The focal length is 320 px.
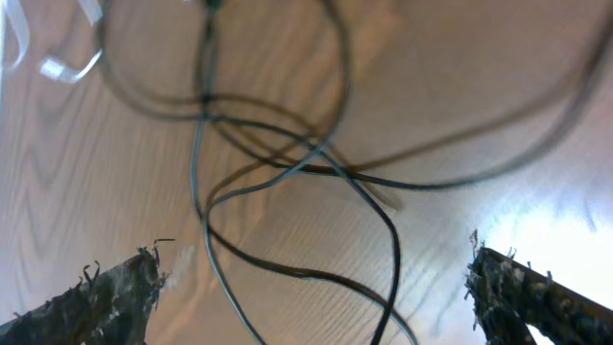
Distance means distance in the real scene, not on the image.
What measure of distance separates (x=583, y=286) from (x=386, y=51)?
205 millimetres

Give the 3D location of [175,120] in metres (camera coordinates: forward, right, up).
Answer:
(0.290, -0.121, 0.049)

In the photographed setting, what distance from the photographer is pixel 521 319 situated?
0.242 ft

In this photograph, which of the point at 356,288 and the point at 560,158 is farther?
the point at 356,288

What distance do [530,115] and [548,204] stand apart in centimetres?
6.0

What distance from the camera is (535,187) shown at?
7.91 inches

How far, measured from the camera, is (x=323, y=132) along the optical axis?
0.241 m

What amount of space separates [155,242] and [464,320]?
0.318 metres

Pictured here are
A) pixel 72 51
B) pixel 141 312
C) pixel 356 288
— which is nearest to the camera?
pixel 141 312

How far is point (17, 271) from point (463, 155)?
0.672 meters

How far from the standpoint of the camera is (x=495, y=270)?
0.085 m

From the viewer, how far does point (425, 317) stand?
0.261 metres

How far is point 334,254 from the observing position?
0.899ft

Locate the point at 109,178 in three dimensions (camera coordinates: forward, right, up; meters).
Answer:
(0.350, -0.221, -0.006)

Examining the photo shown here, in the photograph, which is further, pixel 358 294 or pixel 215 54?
pixel 358 294

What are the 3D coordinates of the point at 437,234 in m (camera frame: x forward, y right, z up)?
(0.235, 0.098, -0.046)

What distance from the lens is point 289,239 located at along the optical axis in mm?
286

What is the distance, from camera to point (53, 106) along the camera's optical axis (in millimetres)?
345

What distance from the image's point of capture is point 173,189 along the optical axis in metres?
0.320

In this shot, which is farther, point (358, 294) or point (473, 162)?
point (358, 294)

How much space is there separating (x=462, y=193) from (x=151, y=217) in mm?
309

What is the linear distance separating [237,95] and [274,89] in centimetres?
3.4

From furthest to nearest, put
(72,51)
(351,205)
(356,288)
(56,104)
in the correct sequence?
1. (56,104)
2. (72,51)
3. (356,288)
4. (351,205)
